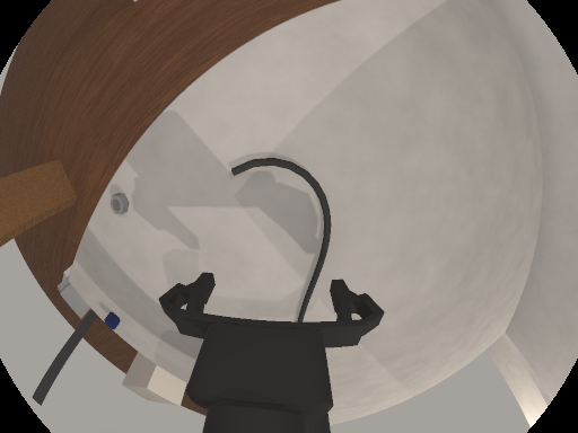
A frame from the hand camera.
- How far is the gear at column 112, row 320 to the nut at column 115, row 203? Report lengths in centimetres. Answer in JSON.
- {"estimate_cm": 23.2}
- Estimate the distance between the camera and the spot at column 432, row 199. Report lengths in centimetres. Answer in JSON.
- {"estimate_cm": 15.9}
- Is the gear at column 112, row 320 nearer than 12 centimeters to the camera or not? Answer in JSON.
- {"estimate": false}
